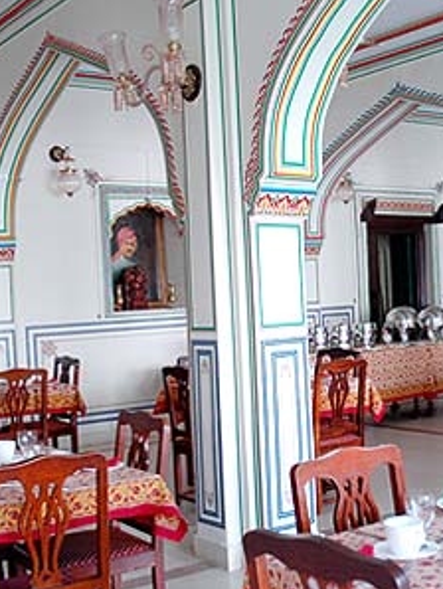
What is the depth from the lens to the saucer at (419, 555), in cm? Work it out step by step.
Edge pixels: (372, 551), (439, 553)
Actual size parallel to the image plane ≈ 16.8 cm
Size in the image = √((439 - 372)² + (553 - 551)²) = 67 px
Focal length ≈ 980 px
Distance = focal length × actual size / size in the image = 980 × 16.8 / 67 = 245.7 cm
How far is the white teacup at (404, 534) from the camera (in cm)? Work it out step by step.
Edge pixels: (404, 514), (404, 558)
Actual size parallel to the image plane ≈ 10.9 cm
Size in the image = 558 - 514 = 44 px
Distance = focal length × actual size / size in the image = 980 × 10.9 / 44 = 242.8 cm
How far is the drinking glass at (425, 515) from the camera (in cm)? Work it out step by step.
Edge pixels: (425, 493), (425, 535)
Actual size parallel to the image plane ≈ 11.1 cm
Size in the image = 535 - 493 = 42 px
Distance = focal length × actual size / size in the image = 980 × 11.1 / 42 = 259.0 cm
